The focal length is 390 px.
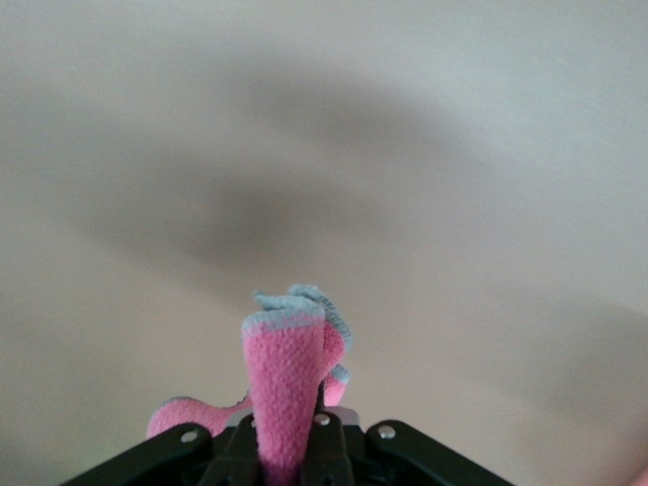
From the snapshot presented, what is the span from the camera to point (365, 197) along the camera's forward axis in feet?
1.183

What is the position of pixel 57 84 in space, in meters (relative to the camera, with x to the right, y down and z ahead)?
(-0.268, -0.159, 0.386)

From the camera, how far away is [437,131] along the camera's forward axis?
1.075 ft

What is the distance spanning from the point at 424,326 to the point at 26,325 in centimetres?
50.6

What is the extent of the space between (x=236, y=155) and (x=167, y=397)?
13.11 inches

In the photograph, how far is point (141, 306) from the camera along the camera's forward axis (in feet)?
1.509

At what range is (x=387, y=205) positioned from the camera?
0.358 meters

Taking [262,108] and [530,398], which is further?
[530,398]

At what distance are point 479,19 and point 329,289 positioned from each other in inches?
10.45

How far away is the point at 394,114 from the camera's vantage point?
0.331 meters

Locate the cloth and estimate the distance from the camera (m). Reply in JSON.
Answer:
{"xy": [284, 370], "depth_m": 0.102}

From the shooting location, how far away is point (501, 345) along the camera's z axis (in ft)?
1.251

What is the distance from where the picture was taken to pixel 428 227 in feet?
1.172

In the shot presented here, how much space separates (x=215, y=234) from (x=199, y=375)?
18.9 cm

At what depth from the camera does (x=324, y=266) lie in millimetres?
392

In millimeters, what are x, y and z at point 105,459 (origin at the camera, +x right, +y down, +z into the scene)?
(-326, 317, 573)

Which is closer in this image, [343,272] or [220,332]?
[343,272]

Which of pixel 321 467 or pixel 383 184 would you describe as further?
pixel 383 184
